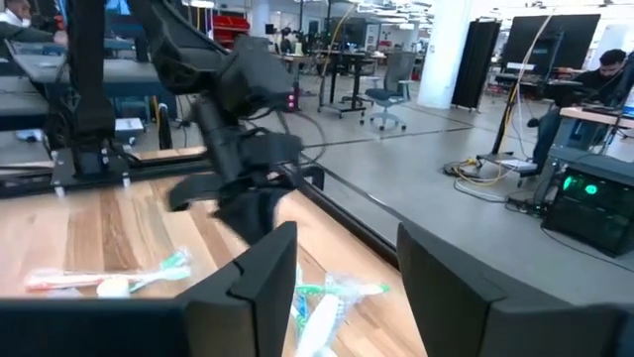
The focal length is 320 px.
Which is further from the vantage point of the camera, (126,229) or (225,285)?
(126,229)

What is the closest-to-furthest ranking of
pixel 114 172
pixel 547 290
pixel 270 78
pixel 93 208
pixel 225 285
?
pixel 225 285
pixel 270 78
pixel 93 208
pixel 114 172
pixel 547 290

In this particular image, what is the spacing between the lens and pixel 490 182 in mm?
3154

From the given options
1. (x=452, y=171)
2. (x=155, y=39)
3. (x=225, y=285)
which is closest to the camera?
(x=225, y=285)

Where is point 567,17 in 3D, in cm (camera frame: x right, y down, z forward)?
(207.2, -134.3, 264.1)

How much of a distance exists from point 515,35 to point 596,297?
7.986 ft

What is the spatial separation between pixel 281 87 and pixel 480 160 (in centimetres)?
368.9

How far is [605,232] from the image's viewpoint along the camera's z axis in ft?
6.927

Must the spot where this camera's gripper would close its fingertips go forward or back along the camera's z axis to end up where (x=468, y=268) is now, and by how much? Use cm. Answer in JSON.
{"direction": "back", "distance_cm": 3.7}

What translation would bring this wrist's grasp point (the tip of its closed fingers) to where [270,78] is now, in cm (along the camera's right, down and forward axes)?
(-5.9, -12.5, 23.0)

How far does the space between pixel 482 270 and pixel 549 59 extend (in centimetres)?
351.1

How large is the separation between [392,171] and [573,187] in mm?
1447

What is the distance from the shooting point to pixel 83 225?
50.2 centimetres

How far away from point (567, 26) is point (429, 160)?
1.641 m

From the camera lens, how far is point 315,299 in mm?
399

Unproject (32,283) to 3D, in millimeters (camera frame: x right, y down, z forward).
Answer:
(-343, 125, 384)

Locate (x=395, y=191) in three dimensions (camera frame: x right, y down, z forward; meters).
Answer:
(0.685, 0.107, 2.804)

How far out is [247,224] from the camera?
356 millimetres

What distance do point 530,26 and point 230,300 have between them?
376.5 cm

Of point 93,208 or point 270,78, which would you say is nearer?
point 270,78

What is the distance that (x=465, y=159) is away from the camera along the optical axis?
3.726 meters

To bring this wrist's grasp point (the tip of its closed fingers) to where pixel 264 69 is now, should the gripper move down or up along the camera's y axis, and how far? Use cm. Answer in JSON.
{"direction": "up", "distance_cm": 13.4}

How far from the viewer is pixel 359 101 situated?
545.9 cm

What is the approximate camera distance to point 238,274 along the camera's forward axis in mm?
68

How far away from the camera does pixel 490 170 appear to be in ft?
11.357

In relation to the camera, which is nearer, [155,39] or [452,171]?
[155,39]

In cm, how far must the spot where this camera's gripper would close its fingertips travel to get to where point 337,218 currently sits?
48.0
